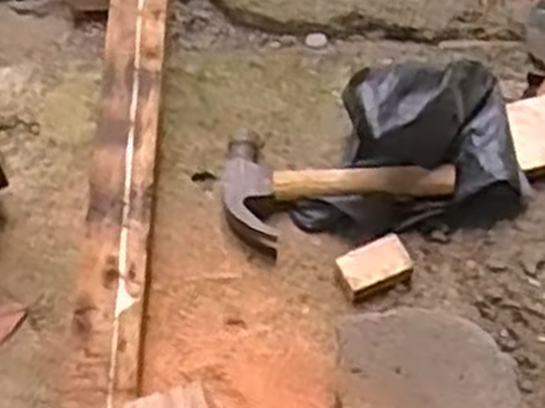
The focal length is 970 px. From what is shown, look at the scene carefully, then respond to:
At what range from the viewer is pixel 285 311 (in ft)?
2.844

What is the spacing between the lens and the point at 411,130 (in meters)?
0.847

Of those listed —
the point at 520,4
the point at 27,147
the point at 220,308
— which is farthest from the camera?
the point at 520,4

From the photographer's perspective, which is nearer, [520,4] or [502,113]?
[502,113]

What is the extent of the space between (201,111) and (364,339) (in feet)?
1.080

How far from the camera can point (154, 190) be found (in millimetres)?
893

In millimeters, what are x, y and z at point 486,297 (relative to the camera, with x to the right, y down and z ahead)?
(195, 85, 888)

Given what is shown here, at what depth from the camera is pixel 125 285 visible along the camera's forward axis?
0.830 metres

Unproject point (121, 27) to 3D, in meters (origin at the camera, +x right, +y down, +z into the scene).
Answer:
(-0.152, -0.177, 0.968)

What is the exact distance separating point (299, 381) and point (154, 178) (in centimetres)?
24.5

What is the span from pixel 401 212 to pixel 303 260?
0.102m

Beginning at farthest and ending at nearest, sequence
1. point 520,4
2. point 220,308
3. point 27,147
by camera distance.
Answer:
point 520,4
point 27,147
point 220,308

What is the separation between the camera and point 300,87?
99.9cm

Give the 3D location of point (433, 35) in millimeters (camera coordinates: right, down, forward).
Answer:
(174, -183, 1059)

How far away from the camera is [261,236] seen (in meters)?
0.887

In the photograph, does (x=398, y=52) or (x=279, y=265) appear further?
(x=398, y=52)

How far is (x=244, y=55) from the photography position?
105.4 centimetres

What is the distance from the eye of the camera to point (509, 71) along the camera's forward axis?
1.009 m

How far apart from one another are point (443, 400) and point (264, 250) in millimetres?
229

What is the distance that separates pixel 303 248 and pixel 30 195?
0.886ft

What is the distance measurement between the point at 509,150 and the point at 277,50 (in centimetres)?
28.8

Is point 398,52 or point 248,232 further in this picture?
point 398,52

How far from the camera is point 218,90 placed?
1.003 metres
